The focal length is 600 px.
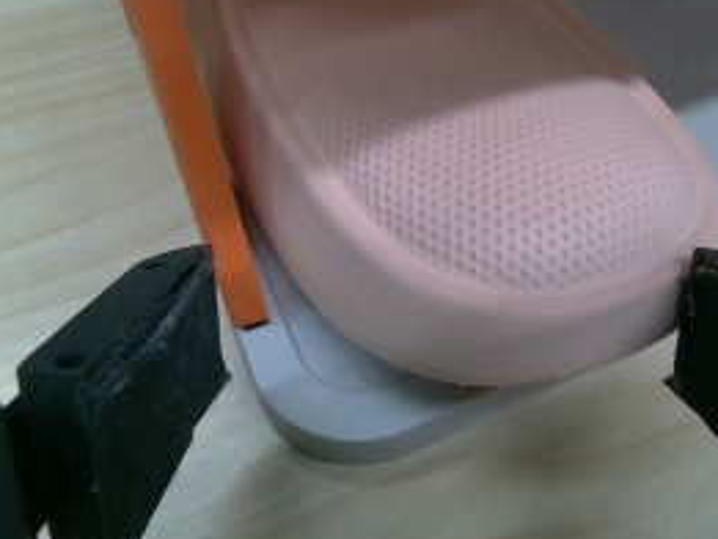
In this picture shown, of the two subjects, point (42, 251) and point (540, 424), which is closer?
point (540, 424)

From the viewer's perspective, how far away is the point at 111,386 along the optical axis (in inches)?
2.60

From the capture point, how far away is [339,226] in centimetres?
10.4

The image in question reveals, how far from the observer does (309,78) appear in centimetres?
12.3

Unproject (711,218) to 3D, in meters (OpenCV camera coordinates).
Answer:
(0.066, -0.009, 0.106)

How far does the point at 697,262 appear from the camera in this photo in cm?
9.2

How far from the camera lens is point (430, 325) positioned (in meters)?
0.099

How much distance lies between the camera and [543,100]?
0.116 metres

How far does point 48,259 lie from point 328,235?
8.1 cm

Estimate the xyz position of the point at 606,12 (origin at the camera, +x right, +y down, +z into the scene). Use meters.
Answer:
(0.083, -0.087, 0.193)

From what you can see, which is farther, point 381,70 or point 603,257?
point 381,70

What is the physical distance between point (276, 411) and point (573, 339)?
55 mm

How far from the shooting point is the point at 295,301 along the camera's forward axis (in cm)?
12.6

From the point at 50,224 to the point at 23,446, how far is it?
104 mm

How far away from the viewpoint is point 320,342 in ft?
0.395

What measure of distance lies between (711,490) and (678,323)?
0.146 feet

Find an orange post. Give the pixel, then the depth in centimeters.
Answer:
(182, 97), 10.5 centimeters

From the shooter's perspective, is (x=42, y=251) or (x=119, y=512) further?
(x=42, y=251)
